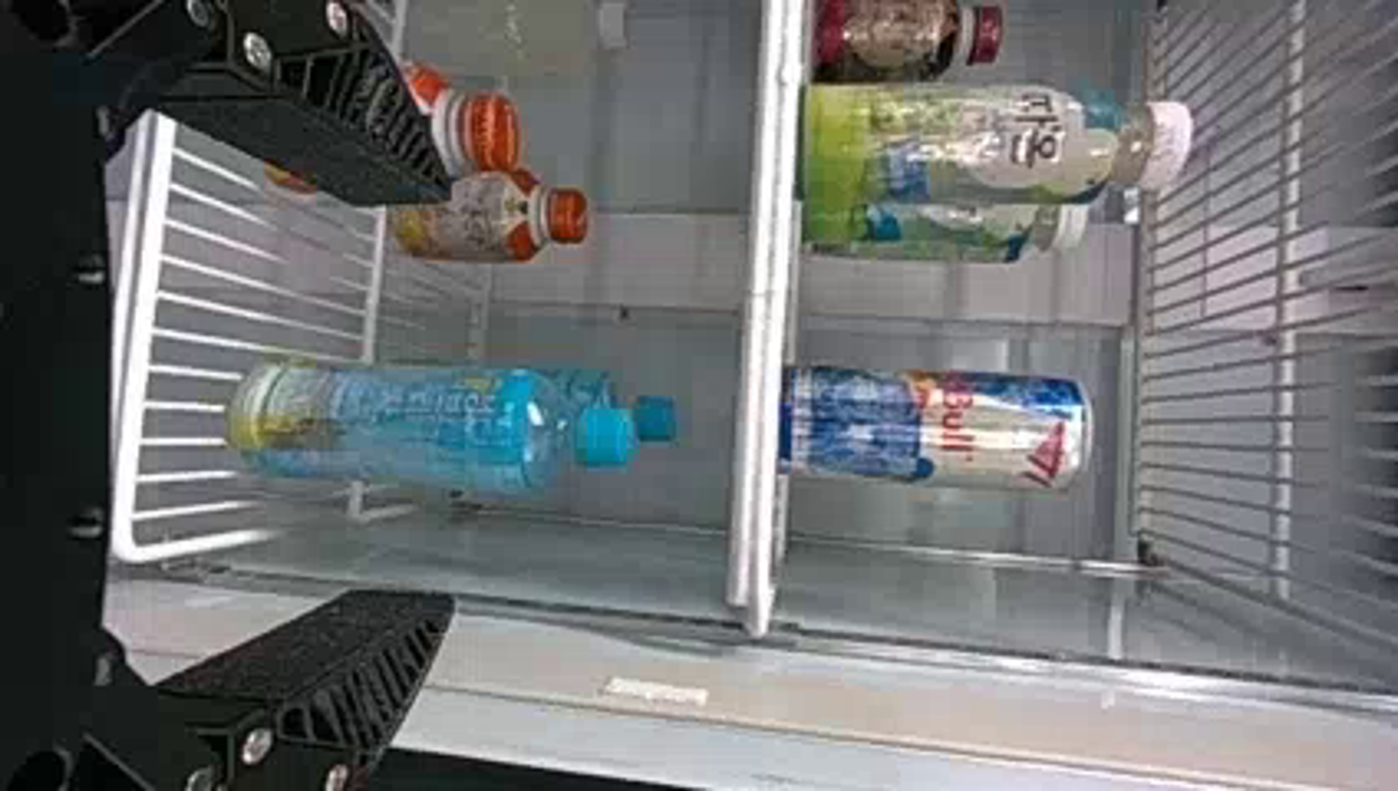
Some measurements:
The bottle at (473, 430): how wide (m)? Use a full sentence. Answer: To fit around the bottle at (473, 430), the fingers should spread 0.058 metres.
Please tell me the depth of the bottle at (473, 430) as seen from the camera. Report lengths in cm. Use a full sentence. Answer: The estimated depth of the bottle at (473, 430) from the camera is 34.7 centimetres.
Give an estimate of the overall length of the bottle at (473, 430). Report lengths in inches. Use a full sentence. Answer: The overall length of the bottle at (473, 430) works out to 8.3 inches.
